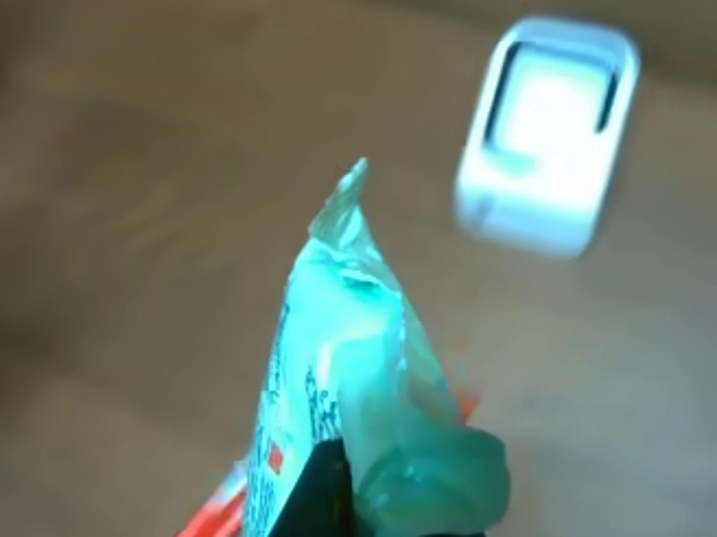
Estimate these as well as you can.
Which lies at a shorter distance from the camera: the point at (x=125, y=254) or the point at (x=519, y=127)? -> The point at (x=519, y=127)
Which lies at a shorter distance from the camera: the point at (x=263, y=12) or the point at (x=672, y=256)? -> The point at (x=672, y=256)
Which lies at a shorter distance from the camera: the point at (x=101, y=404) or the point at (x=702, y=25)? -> The point at (x=702, y=25)
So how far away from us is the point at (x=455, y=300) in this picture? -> Approx. 48.4 centimeters
